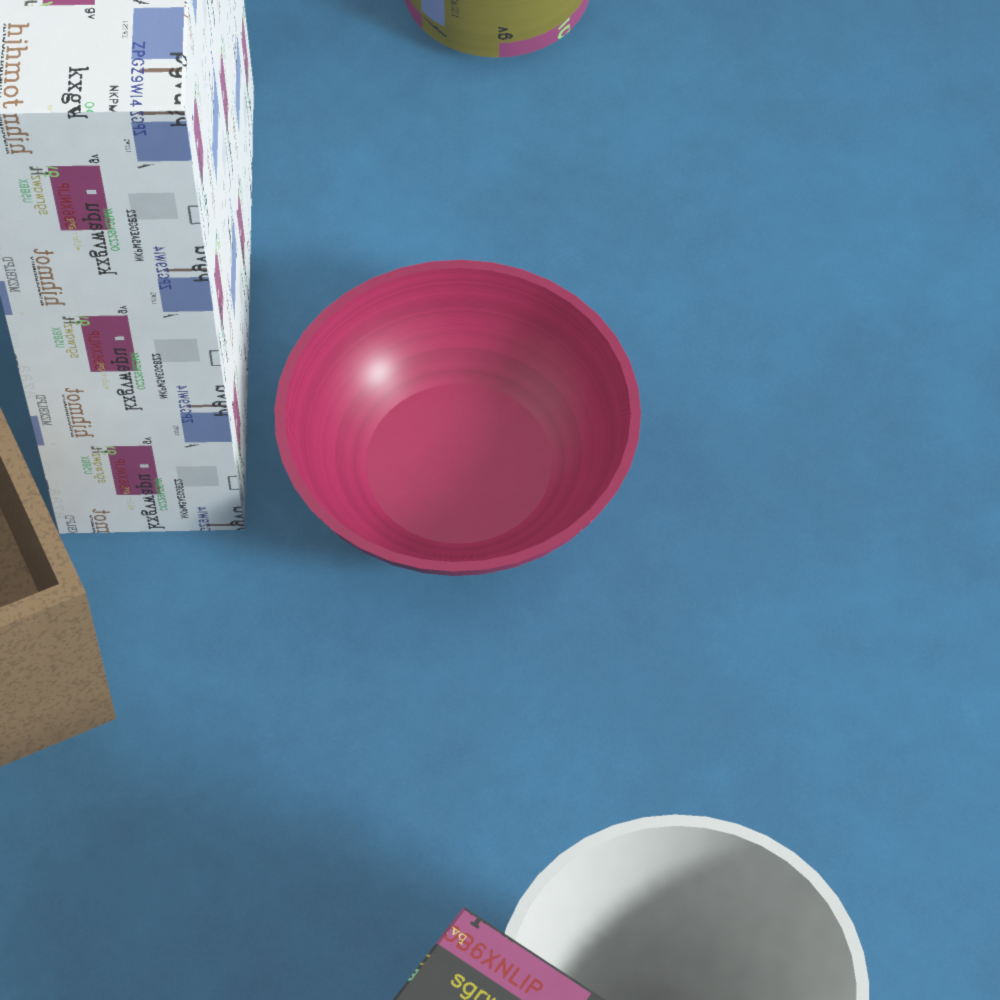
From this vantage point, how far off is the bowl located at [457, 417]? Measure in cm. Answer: ~92.4 centimeters.
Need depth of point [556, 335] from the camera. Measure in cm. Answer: ~91.9 centimeters.
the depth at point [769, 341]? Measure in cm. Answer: ~94.3 centimeters.
